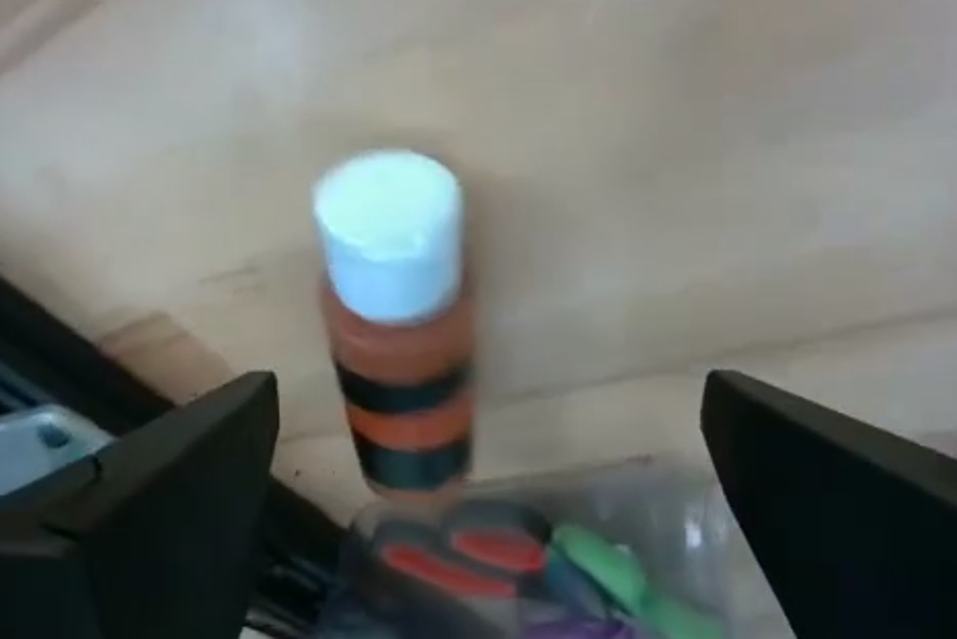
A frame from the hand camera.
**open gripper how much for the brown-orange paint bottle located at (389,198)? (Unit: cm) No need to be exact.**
The brown-orange paint bottle located at (389,198): about 3cm.

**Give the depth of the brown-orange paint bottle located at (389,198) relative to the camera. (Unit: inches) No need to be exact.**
Roughly 5in.

